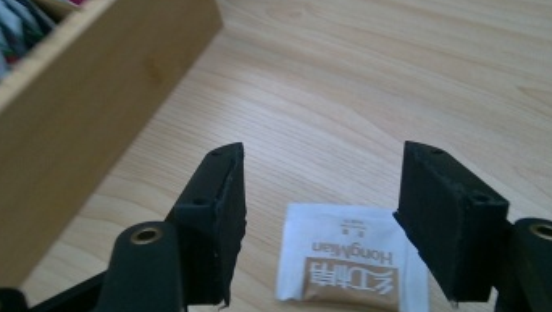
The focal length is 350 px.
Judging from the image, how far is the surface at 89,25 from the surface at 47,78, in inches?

1.2

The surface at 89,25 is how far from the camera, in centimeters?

16.7

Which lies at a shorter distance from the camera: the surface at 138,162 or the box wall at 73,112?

box wall at 73,112

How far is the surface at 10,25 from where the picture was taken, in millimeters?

155

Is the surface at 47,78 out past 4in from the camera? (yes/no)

Yes

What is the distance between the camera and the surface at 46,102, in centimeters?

16.3

